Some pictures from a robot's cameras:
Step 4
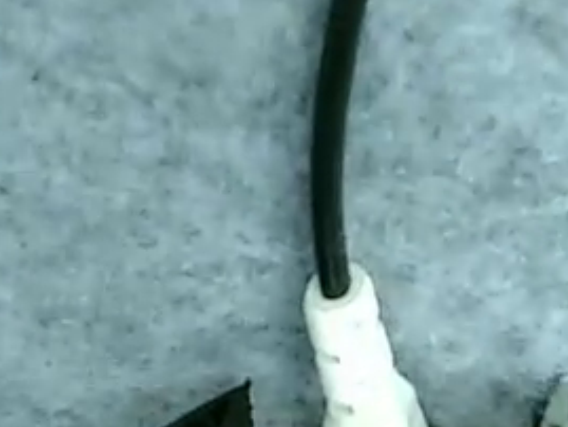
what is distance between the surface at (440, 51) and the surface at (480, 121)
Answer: The surface at (440, 51) and the surface at (480, 121) are 0.9 centimeters apart.
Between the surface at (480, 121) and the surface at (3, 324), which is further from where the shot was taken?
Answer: Of the surface at (3, 324) and the surface at (480, 121), the one farther from the camera is the surface at (3, 324).
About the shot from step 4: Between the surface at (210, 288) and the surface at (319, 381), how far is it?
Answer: In the real scene, the surface at (319, 381) and the surface at (210, 288) are separated by 2.1 centimeters, point to point.
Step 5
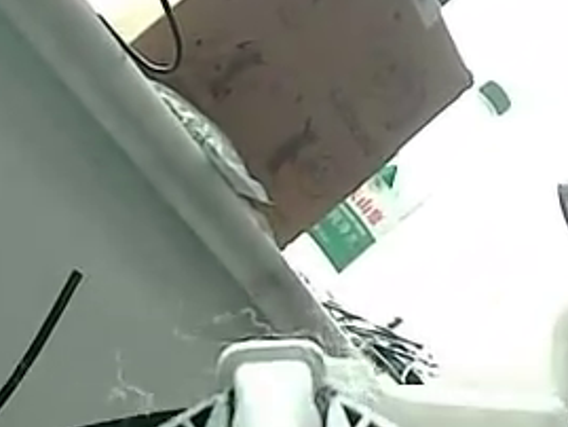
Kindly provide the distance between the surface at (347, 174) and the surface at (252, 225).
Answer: The estimated distance from the surface at (252, 225) to the surface at (347, 174) is 11.1 centimeters.
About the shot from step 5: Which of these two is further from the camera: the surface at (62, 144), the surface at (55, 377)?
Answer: Of the surface at (62, 144) and the surface at (55, 377), the camera is farther from the surface at (55, 377).
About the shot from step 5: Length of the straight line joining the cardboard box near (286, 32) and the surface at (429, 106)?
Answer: Measured in 3D, the distance from the cardboard box near (286, 32) to the surface at (429, 106) is 12.7 centimeters.
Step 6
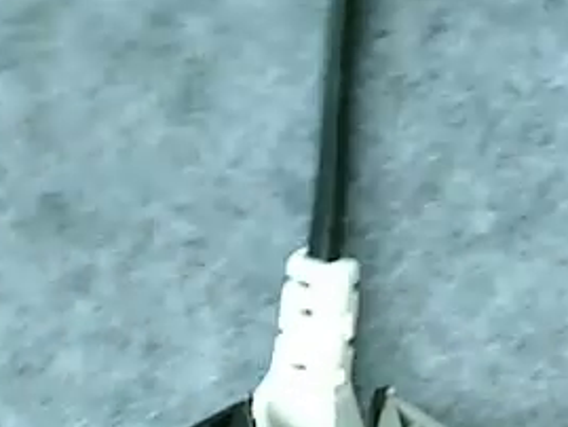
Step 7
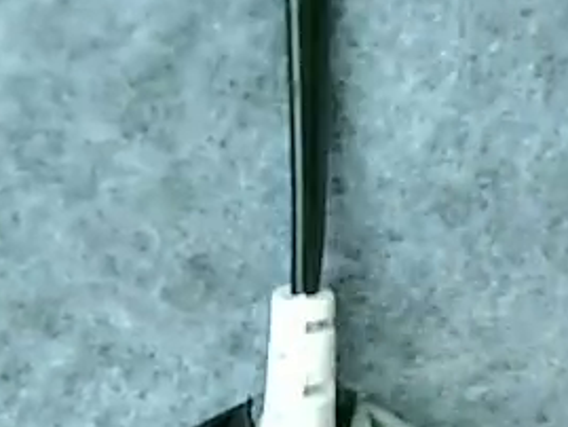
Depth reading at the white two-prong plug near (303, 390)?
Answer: The white two-prong plug near (303, 390) sits 11.4 centimeters from the camera.
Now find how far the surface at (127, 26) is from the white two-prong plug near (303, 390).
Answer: The actual distance between the white two-prong plug near (303, 390) and the surface at (127, 26) is close to 4.7 centimeters.
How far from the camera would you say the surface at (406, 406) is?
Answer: In camera coordinates, the surface at (406, 406) has a depth of 12.1 centimeters.
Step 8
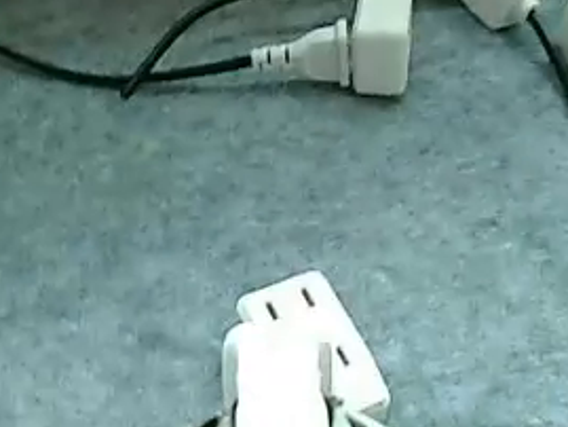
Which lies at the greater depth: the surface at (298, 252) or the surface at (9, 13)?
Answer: Of the surface at (298, 252) and the surface at (9, 13), the camera is farther from the surface at (9, 13).
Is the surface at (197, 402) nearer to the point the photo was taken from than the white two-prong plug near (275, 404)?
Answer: no
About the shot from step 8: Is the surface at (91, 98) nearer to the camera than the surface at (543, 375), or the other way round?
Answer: Depth-wise, of the surface at (543, 375) and the surface at (91, 98), the nearer is the surface at (543, 375).
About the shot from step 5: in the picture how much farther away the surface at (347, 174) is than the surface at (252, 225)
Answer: Taking the surface at (252, 225) as the reference, the surface at (347, 174) is farther away by 8.7 centimeters.
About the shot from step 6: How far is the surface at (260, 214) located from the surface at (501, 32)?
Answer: The surface at (501, 32) lies at a distance from the surface at (260, 214) of about 3.6 centimeters.
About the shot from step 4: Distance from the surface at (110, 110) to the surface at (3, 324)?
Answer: The direct distance between the surface at (3, 324) and the surface at (110, 110) works out to 3.7 centimeters.
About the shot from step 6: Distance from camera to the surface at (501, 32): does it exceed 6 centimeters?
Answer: yes
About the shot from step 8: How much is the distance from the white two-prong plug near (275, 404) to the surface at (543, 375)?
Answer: The distance of the white two-prong plug near (275, 404) from the surface at (543, 375) is about 18.6 centimeters.
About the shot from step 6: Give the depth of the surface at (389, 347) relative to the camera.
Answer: The camera is separated from the surface at (389, 347) by 12.7 centimeters.
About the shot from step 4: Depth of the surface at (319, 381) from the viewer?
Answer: The surface at (319, 381) is at a depth of 12.2 centimeters.
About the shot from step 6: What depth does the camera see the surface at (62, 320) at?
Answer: The surface at (62, 320) appears at a camera distance of 12.7 centimeters.
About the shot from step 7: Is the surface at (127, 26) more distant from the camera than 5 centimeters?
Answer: yes
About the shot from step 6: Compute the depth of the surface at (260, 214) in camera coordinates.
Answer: From the lens, the surface at (260, 214) is about 12.1 centimeters away.
